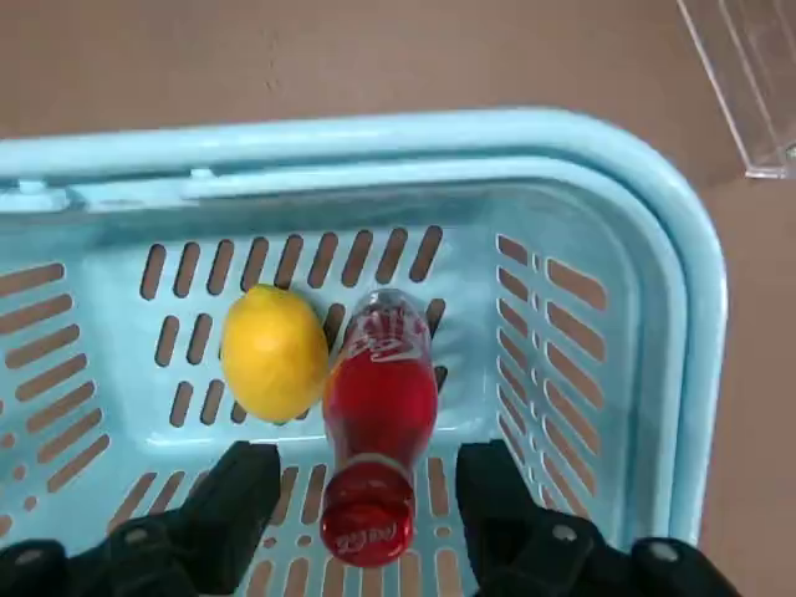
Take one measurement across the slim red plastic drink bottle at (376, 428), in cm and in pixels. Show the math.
Physical size ≈ 4.3 cm
Edges: (325, 420), (429, 437)
Size in pixels = √((429 − 325)² + (437 − 420)²) = 105 px
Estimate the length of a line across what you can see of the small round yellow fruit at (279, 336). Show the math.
Physical size ≈ 7.6 cm
Edges: (256, 417), (292, 292)
Size in pixels = √((292 − 256)² + (417 − 292)²) = 130 px
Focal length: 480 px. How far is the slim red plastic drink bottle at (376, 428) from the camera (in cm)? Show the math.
Depth = focal length × physical size ÷ size in pixels = 480 × 4.3 ÷ 105 = 19.7 cm
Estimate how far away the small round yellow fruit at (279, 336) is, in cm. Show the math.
Depth = focal length × physical size ÷ size in pixels = 480 × 7.6 ÷ 130 = 28.1 cm
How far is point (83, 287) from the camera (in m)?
0.298
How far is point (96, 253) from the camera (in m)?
0.298
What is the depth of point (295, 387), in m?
0.273
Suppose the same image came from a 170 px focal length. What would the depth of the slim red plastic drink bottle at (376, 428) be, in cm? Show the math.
Depth = focal length × physical size ÷ size in pixels = 170 × 4.3 ÷ 105 = 7.0 cm
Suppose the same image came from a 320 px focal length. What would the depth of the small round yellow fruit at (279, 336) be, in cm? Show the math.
Depth = focal length × physical size ÷ size in pixels = 320 × 7.6 ÷ 130 = 18.7 cm
